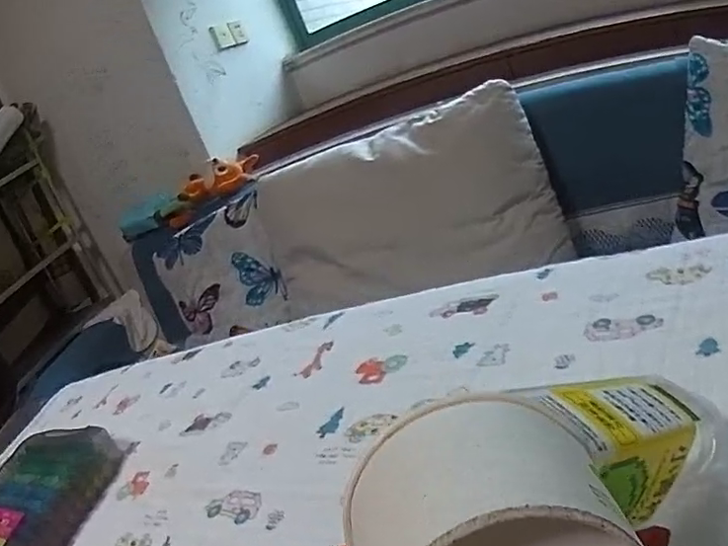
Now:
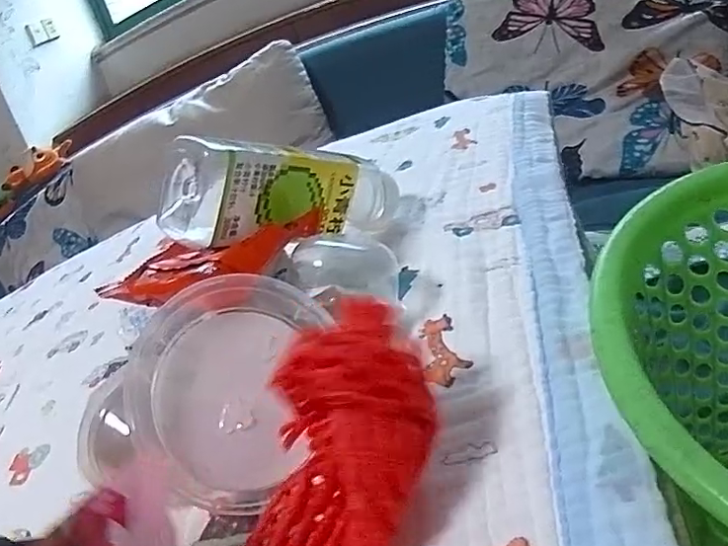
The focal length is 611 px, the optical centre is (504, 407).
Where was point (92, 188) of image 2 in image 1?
[278, 217]
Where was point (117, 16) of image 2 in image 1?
[311, 25]
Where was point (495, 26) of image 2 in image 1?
out of view
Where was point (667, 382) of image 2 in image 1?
out of view
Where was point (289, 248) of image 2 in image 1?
out of view
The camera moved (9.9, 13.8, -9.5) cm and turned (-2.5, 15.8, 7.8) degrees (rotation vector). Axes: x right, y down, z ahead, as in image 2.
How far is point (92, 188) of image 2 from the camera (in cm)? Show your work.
Match in image 1: (278, 217)
Lens distortion: too large to triangulate
Depth by eye ≈ 110.9 cm
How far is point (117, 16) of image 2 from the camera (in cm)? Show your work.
Match in image 1: (311, 25)
Lens distortion: too large to triangulate
Depth by eye ≈ 156.3 cm
